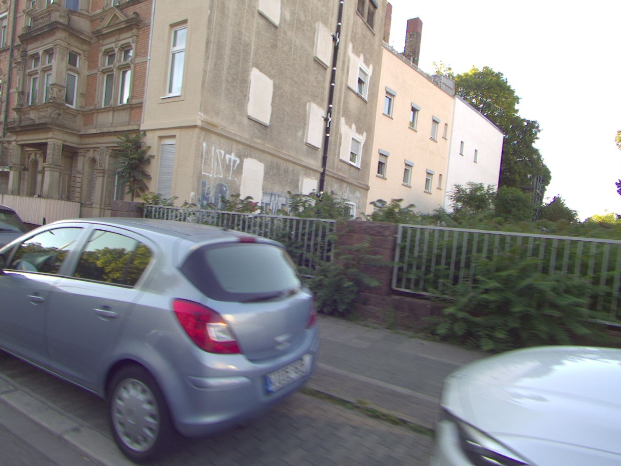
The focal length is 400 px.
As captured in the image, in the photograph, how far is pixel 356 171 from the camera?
22596 mm

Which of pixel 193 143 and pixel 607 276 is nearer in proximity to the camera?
pixel 607 276

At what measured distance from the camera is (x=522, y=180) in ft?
139

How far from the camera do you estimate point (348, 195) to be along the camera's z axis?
22.0 meters

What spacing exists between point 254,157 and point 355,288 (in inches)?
378

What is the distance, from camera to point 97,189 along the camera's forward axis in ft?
50.5

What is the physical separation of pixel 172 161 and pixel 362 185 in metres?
12.4

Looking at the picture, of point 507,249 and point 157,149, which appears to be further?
point 157,149

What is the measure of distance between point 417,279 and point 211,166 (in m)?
8.72

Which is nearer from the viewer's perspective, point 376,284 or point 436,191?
point 376,284

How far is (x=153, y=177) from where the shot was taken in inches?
536

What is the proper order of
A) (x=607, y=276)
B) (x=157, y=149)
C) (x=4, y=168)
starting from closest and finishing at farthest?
(x=607, y=276) → (x=157, y=149) → (x=4, y=168)

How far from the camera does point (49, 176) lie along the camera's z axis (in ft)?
50.3

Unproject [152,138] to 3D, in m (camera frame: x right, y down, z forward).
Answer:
(-5.44, -3.12, 13.73)

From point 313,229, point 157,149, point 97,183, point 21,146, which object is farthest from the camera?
point 21,146

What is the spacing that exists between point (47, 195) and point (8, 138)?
7.64 m

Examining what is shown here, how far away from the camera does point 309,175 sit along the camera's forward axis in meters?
18.6

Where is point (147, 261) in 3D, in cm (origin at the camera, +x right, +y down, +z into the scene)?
(-107, 18, 259)

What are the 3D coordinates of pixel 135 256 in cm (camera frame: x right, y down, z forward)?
(-119, 15, 267)

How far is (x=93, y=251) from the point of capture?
3049 mm

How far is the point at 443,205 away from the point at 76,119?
25.0m

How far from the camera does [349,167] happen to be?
71.6ft

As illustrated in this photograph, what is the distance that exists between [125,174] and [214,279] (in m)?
12.8
